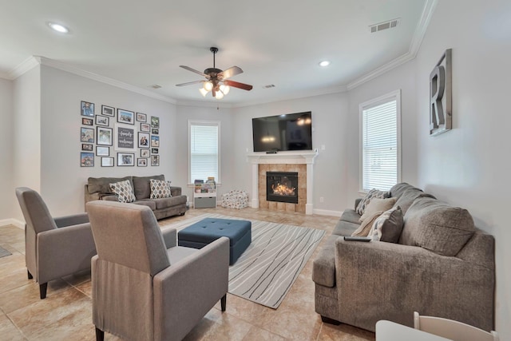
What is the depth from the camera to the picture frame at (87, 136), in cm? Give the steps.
Edges: (87, 127), (87, 142)
Physical size parallel to the image plane ≈ 28.5 cm
Size in the image = 142 - 127 = 15 px
Focal length ≈ 220 px
Distance = focal length * physical size / size in the image = 220 * 28.5 / 15 = 418.0 cm
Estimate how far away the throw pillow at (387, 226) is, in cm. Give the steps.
Edges: (395, 206), (395, 243)
Physical size parallel to the image plane ≈ 28.1 cm
Size in the image = 243 - 206 = 37 px
Distance = focal length * physical size / size in the image = 220 * 28.1 / 37 = 167.1 cm
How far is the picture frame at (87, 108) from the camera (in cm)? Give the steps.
Edges: (87, 101), (87, 116)
Physical size parallel to the image plane ≈ 28.5 cm
Size in the image = 116 - 101 = 15 px
Distance = focal length * physical size / size in the image = 220 * 28.5 / 15 = 418.0 cm
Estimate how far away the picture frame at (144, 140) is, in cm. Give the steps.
Edges: (143, 132), (143, 148)
Physical size parallel to the image plane ≈ 36.3 cm
Size in the image = 148 - 132 = 16 px
Distance = focal length * physical size / size in the image = 220 * 36.3 / 16 = 499.1 cm
